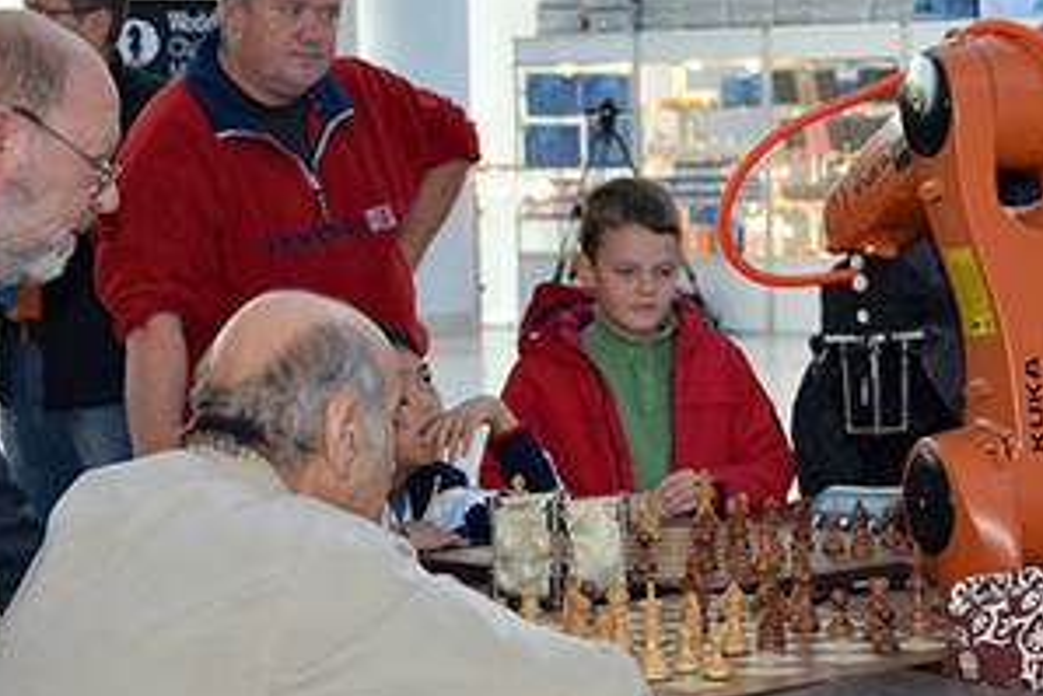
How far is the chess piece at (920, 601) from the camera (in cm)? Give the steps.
Edges: (918, 558), (918, 635)
True size ≈ 8.5 cm
Size in pixels = 635 − 558 = 77 px
Focal length ≈ 2300 px
Depth = focal length × true size / size in pixels = 2300 × 8.5 / 77 = 253.9 cm
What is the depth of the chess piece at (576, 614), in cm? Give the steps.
Edges: (575, 586), (575, 637)
True size ≈ 5.6 cm
Size in pixels = 637 − 586 = 51 px
Depth = focal length × true size / size in pixels = 2300 × 5.6 / 51 = 252.5 cm
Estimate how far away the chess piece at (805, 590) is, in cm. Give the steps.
Edges: (795, 557), (805, 633)
True size ≈ 8.7 cm
Size in pixels = √((805 − 795)² + (633 − 557)²) = 77 px
Depth = focal length × true size / size in pixels = 2300 × 8.7 / 77 = 259.9 cm
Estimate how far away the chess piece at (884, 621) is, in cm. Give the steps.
Edges: (875, 595), (887, 654)
True size ≈ 6.5 cm
Size in pixels = √((887 − 875)² + (654 − 595)²) = 60 px
Depth = focal length × true size / size in pixels = 2300 × 6.5 / 60 = 249.2 cm
